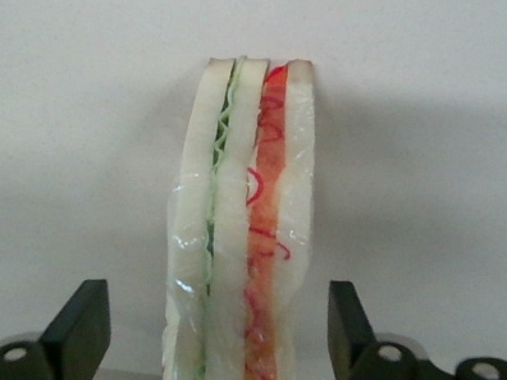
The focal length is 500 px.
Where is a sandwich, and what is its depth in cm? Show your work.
Location: (243, 248)
Edge pixels: (168, 246), (310, 252)
Size in the image = √((310 - 168)² + (252 - 246)²) = 142 px
True size ≈ 4.6 cm
Distance = focal length · true size / size in the image = 500 · 4.6 / 142 = 16.2 cm
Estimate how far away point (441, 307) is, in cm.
24.8
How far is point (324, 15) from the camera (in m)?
0.212
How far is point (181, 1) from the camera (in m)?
0.212
